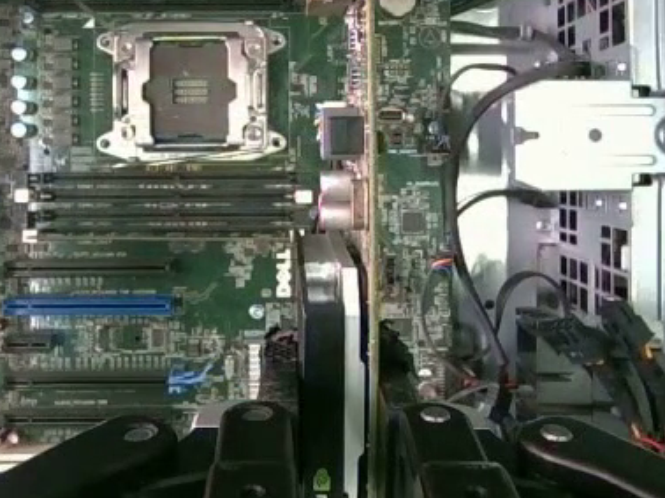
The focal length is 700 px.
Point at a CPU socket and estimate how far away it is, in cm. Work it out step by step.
Pixel: (189, 80)
Edge pixels: (113, 91), (266, 91)
Size in pixels = 266 - 113 = 153 px
Physical size ≈ 8.3 cm
Depth = focal length * physical size / size in pixels = 700 * 8.3 / 153 = 38.0 cm
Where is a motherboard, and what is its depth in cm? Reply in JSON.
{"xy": [138, 120], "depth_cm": 37.6}
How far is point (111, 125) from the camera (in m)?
0.380
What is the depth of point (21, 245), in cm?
37.9
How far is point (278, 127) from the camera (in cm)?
38.2
